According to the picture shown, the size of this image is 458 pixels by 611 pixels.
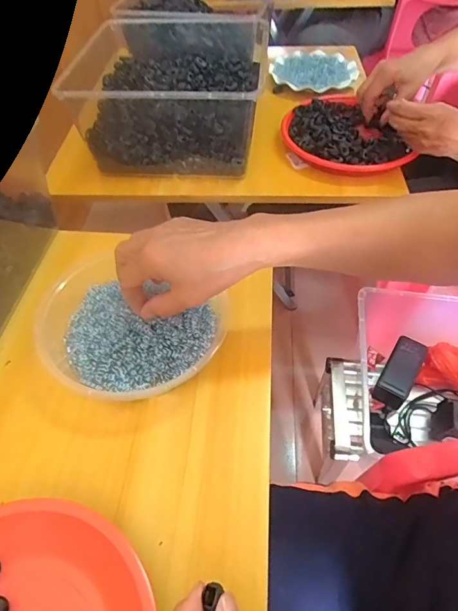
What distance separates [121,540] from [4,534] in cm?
9.2

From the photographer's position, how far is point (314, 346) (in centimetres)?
103.1

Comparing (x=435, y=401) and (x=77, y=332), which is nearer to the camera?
(x=77, y=332)

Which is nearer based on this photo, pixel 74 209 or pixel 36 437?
pixel 36 437

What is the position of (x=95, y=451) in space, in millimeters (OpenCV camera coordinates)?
(-117, 128, 353)

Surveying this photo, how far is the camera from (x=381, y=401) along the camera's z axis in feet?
2.301

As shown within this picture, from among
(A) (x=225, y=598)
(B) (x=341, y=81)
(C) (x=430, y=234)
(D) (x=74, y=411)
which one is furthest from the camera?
(B) (x=341, y=81)

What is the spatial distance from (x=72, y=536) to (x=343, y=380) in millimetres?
563

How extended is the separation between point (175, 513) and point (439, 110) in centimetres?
61.2

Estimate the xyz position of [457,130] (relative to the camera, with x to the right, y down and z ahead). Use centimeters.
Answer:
(33.3, -25.5, 58.7)

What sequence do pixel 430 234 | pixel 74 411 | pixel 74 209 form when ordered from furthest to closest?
pixel 74 209, pixel 74 411, pixel 430 234

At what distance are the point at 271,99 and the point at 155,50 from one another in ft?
0.810

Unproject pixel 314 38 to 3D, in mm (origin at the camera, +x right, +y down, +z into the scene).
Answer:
(289, -898, 1351)

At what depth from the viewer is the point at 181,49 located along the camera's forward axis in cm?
79.6

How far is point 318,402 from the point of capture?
0.930 m

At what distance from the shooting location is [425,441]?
683 millimetres

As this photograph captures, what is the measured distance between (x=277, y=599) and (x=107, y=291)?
34.3cm

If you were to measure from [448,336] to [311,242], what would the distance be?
0.535 metres

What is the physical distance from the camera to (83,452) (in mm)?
353

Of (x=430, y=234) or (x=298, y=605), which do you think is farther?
(x=298, y=605)

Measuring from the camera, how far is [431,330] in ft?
2.454

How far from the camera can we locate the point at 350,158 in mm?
638

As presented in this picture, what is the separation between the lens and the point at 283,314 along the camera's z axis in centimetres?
107.8
